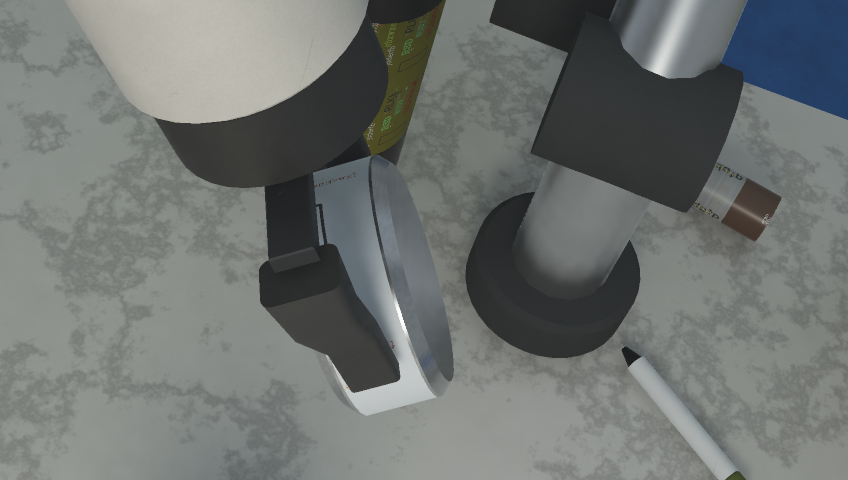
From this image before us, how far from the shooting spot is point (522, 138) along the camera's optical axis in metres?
0.85

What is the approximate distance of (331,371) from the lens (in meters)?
0.42

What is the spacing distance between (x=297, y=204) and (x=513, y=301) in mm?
394

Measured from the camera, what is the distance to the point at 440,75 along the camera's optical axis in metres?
0.87

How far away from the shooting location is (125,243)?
749 millimetres

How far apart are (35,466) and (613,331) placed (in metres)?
0.33

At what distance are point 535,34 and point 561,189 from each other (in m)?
0.10

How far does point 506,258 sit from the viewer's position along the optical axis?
752 millimetres

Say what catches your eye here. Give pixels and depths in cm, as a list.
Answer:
- battery (737,201): 81.8 cm

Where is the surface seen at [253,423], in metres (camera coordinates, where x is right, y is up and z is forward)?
(-0.091, -0.098, 0.703)

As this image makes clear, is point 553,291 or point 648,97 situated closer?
point 648,97

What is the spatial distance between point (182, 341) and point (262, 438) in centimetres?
7.2

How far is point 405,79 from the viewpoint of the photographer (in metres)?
0.72

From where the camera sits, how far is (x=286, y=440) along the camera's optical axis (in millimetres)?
701

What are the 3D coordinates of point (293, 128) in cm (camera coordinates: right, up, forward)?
(-3.4, 2.9, 34.7)

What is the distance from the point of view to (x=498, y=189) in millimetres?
823

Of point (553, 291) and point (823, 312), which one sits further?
point (823, 312)

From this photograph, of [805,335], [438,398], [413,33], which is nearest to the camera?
[413,33]
